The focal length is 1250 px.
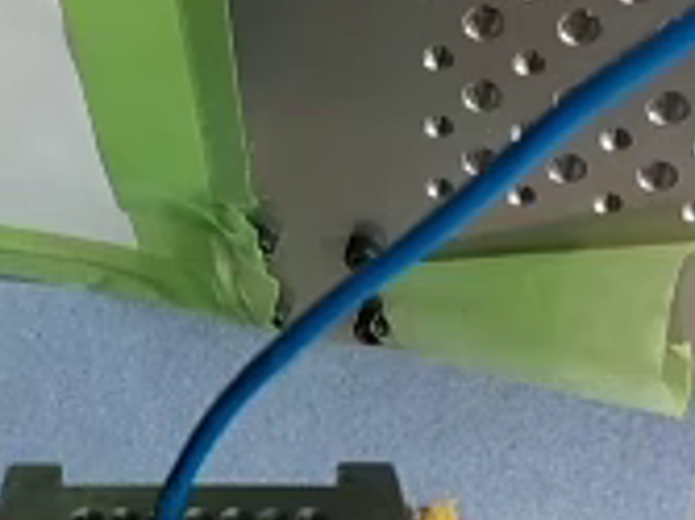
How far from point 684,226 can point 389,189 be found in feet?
0.23

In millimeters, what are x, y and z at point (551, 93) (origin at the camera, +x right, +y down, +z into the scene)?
(45, -37, 299)

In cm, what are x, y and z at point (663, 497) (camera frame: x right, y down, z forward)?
(10.7, 8.2, 44.3)

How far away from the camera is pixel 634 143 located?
30.4 centimetres

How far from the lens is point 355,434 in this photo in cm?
44.1

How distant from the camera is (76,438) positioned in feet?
1.48

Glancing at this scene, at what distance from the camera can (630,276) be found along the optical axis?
1.068 ft

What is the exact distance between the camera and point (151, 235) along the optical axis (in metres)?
0.37

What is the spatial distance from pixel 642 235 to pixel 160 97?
12.6 cm

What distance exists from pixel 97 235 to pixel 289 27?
4.39 inches

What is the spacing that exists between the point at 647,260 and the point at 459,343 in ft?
0.19

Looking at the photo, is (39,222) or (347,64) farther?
(39,222)

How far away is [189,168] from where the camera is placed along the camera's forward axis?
1.130ft

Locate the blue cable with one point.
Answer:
(538, 135)

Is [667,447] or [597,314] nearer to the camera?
[597,314]

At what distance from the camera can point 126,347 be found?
42.2 centimetres

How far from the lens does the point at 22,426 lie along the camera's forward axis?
0.45 m

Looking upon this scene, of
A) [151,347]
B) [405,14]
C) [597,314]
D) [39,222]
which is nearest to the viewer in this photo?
[405,14]
